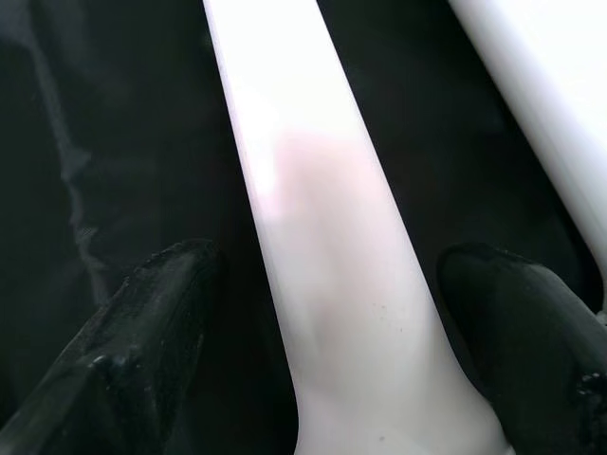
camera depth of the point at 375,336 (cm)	8
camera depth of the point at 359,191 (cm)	9
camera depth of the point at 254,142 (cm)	10
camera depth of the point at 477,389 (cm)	8
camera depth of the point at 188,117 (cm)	12
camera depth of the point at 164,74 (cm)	12
